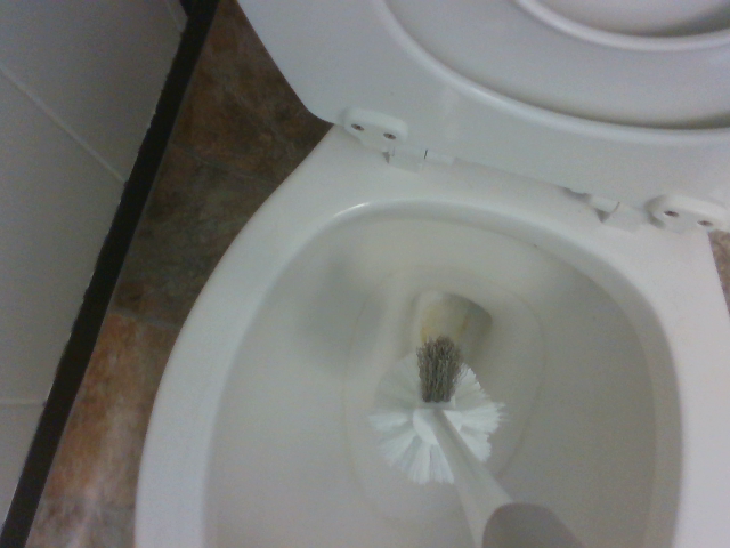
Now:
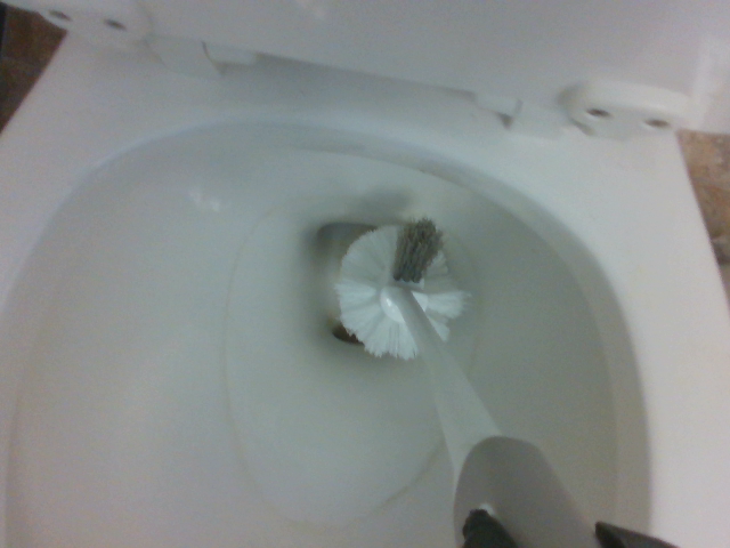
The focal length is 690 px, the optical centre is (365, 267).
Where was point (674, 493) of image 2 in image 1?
[709, 430]
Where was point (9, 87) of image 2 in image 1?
[174, 126]
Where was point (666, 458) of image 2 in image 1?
[704, 406]
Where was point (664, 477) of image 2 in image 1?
[702, 419]
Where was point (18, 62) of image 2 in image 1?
[183, 107]
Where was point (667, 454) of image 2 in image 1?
[705, 404]
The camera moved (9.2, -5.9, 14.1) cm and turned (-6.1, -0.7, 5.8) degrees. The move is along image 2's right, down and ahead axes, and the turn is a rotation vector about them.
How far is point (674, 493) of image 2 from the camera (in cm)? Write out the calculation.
Same point in image 1: (709, 430)
Lens distortion: small
Corrected for the turn = (709, 430) rotated by (6.1, 0.7, -5.8) degrees = (725, 320)
Shift in y = 320 − 493 = -173 px
Pixels from centre = 320 − 267 = 53 px
Depth = (focal length × move down − pixels from centre × move ahead) / shift = (690 × (-5.9) − 53 × 14.1) / (-173) = (-4071 − 747.3) / (-173) = -4818.3 / (-173) = 27.9 cm
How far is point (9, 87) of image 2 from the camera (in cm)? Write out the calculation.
Same point in image 1: (174, 126)
Lens distortion: small
Corrected for the turn = (174, 126) rotated by (6.1, 0.7, -5.8) degrees = (161, 69)
Shift in x = 161 − 9 = 152 px
Pixels from centre = 161 − 365 = -204 px
Depth = (focal length × move right − pixels from centre × move ahead) / shift = (690 × 9.2 − (-204) × 14.1) / 152 = (6348 − (-2876.4)) / 152 = 9224.4 / 152 = 60.7 cm
